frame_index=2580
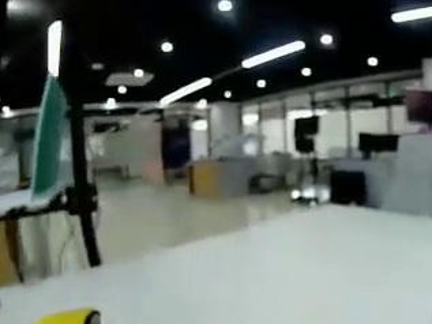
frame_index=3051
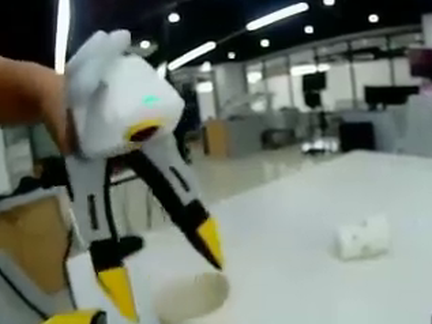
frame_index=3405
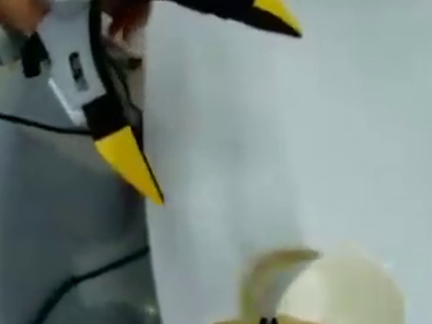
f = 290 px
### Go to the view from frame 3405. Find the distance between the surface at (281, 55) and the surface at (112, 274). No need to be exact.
0.3 m

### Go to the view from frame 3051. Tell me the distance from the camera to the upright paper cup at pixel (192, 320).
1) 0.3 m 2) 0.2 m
2)

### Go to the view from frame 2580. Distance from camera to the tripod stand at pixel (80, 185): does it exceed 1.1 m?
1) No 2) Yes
1)

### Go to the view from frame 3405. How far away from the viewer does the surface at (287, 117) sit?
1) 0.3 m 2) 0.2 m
1)

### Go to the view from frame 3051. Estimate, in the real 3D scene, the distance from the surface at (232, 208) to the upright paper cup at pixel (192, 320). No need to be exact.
0.5 m

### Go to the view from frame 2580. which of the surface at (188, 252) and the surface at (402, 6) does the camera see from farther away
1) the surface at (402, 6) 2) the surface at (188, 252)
1)

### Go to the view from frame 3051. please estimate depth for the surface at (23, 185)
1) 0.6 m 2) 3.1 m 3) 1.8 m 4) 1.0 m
3)

